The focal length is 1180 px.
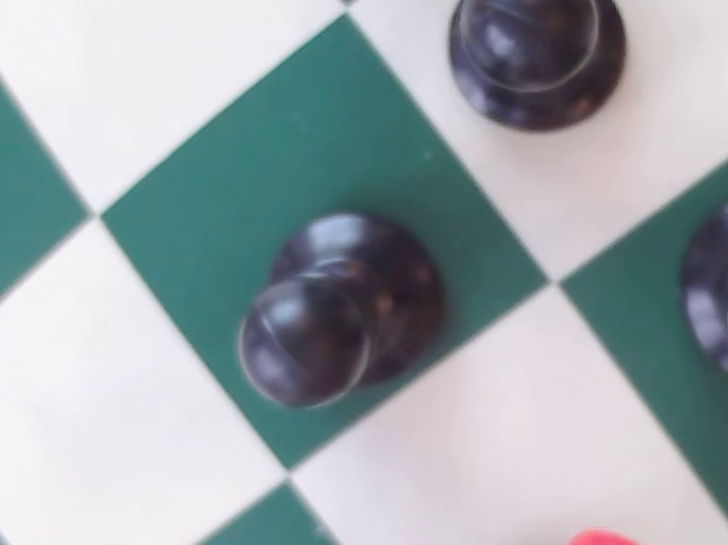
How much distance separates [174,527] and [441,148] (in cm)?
5.5

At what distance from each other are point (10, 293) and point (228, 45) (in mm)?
40

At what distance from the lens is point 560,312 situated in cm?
12.5

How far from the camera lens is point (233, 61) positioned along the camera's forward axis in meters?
0.13

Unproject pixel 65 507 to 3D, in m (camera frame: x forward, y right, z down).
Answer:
(0.138, -0.037, 0.029)

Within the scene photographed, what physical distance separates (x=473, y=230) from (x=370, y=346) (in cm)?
2.0

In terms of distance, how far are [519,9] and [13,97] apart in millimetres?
68

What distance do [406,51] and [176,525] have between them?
0.06 meters

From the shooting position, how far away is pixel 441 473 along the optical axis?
12.9 cm

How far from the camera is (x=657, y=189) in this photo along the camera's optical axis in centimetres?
12.2

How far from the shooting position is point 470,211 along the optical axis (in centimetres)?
12.6

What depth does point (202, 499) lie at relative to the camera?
0.14 metres

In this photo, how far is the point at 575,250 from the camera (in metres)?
0.12

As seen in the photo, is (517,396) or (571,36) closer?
(571,36)

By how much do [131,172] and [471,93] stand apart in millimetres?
40

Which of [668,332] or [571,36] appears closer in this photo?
[571,36]

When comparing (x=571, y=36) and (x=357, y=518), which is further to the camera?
(x=357, y=518)

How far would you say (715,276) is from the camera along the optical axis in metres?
0.12

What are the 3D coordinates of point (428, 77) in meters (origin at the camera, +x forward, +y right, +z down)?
(0.125, 0.007, -0.021)

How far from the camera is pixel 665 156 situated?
121mm

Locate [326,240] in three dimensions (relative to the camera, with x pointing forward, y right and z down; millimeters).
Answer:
(122, -4, -3)
